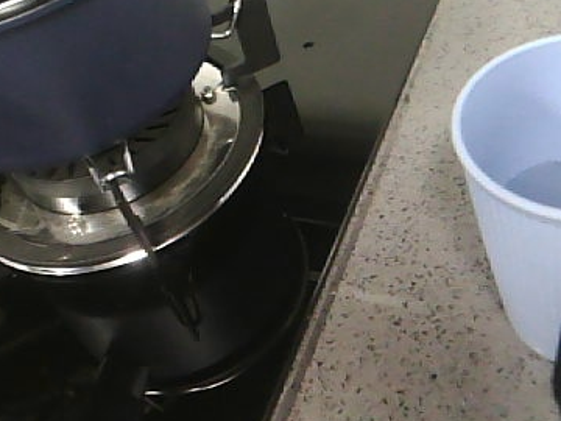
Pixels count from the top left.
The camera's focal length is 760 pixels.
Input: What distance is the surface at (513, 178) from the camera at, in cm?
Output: 29.6 cm
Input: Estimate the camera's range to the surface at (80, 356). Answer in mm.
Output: 352 mm
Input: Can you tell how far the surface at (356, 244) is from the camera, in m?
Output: 0.362 m
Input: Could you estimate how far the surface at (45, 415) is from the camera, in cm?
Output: 33.6 cm
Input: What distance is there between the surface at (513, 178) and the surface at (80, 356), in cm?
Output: 20.4 cm
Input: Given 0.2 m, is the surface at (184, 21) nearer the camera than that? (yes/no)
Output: no
